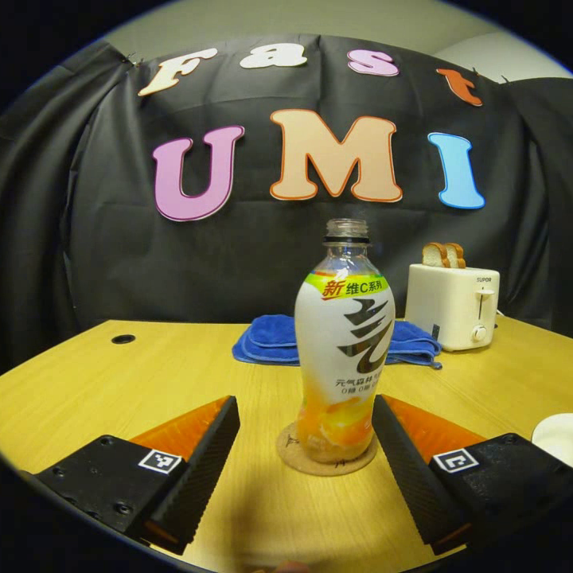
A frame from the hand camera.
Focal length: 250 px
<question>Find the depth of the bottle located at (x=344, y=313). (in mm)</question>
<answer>Approximately 124 mm.</answer>
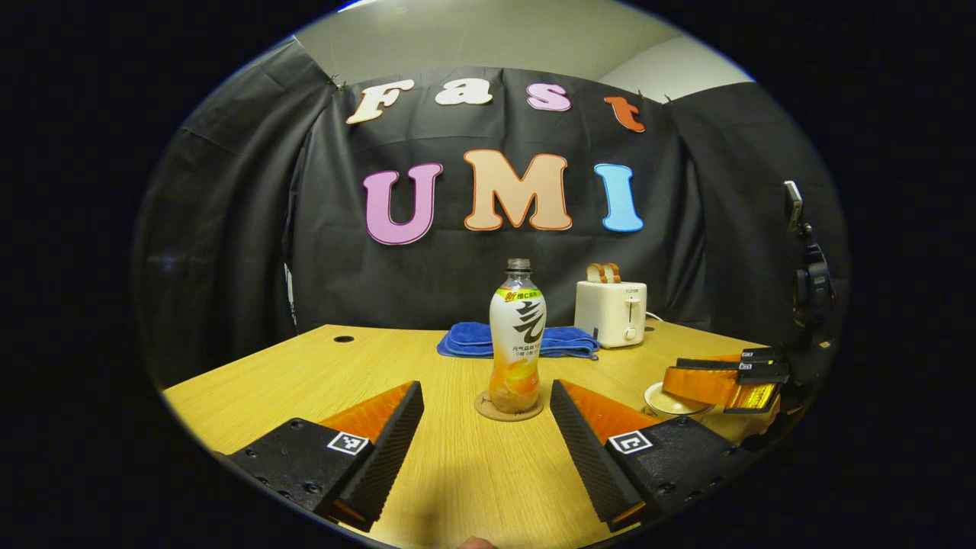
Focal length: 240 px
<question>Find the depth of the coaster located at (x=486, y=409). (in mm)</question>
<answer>Approximately 260 mm.</answer>
